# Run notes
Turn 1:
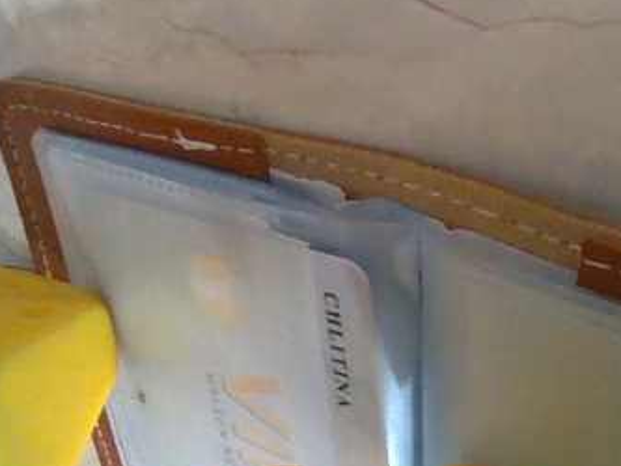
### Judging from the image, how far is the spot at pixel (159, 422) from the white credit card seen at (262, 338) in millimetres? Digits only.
40

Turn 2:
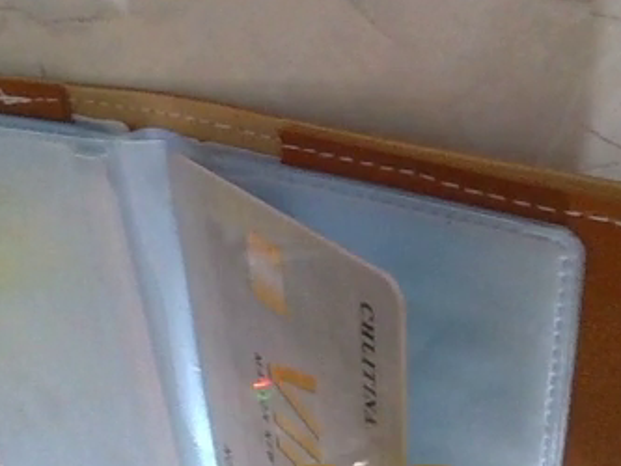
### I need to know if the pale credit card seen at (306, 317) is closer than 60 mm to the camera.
No

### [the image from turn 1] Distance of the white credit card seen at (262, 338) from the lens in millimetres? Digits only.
105

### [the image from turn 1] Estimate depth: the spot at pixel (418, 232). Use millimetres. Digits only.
84

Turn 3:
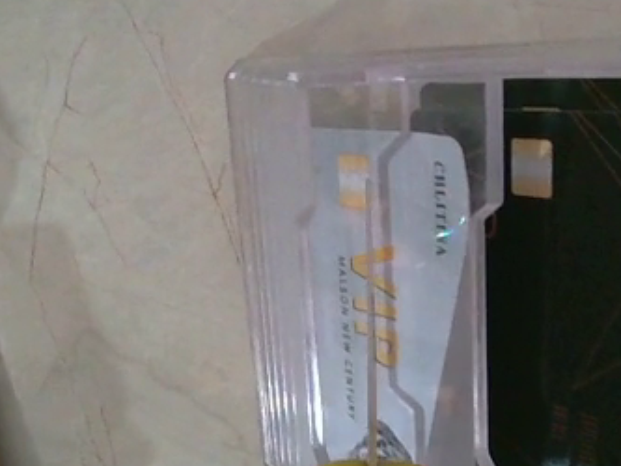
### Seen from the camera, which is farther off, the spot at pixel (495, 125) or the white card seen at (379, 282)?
white card seen at (379, 282)

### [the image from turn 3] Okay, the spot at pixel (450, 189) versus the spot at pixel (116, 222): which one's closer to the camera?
spot at pixel (450, 189)

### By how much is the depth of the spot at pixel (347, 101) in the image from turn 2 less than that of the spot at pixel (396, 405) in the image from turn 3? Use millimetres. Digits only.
48

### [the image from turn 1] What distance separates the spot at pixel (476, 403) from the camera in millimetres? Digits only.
88

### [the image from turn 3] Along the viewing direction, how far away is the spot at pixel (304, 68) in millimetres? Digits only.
169

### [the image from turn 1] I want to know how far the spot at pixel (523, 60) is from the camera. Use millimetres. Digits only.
73

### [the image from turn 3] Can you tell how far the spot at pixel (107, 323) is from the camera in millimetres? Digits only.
186

